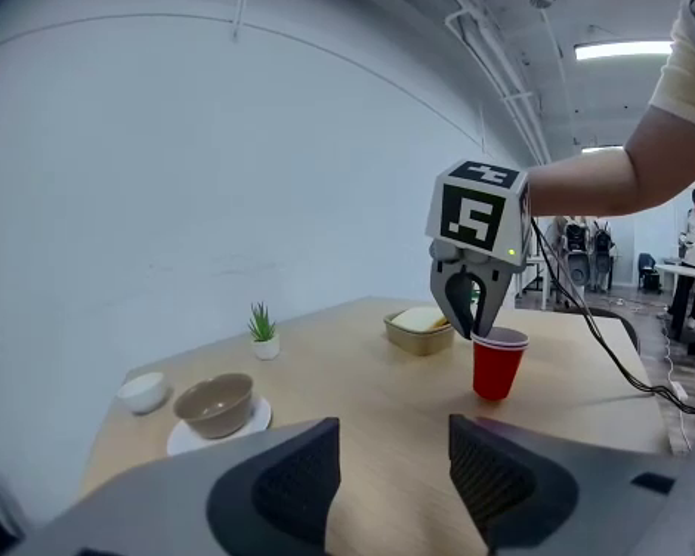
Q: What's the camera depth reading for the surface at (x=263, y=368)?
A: 448 millimetres, roughly.
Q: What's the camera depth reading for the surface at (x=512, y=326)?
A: 442 millimetres, roughly.
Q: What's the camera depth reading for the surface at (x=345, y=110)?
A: 1095 millimetres, roughly.
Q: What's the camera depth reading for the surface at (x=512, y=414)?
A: 186 millimetres, roughly.
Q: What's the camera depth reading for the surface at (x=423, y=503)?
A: 120 millimetres, roughly.
